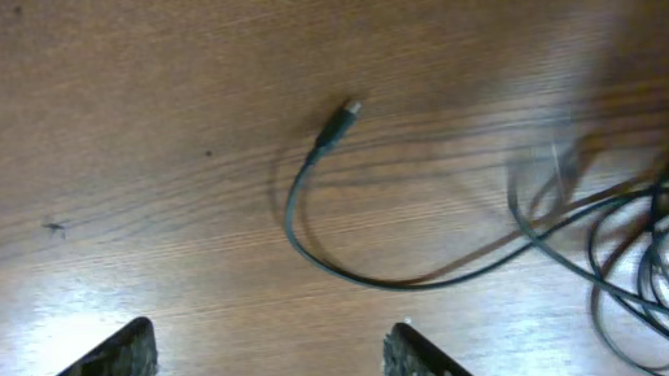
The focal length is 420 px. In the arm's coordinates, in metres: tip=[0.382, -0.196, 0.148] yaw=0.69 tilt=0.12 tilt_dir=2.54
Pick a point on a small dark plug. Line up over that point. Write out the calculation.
Small dark plug: at (345, 113)
Spot straight below the gripper: (288, 160)
Gap right in the image ≈ 0.031 m
Gap up in the image ≈ 0.028 m
Image right, in the arm's axes = (cos(yaw), sin(yaw)) = (cos(0.69), sin(0.69)) = (0.771, 0.637)
Image up, in the arm's axes = (-sin(yaw), cos(yaw)) = (-0.637, 0.771)
Move = gap right × image right + gap up × image up = 0.031 × (0.771, 0.637) + 0.028 × (-0.637, 0.771) = (0.006, 0.041) m
Goal = tip + move = (0.382, -0.196) + (0.006, 0.041) = (0.388, -0.155) m
Distance to move = √(0.006² + 0.041²) = 0.041 m
Lined up before the move (within 0.02 m)? 0.041 ≥ 0.02, so no
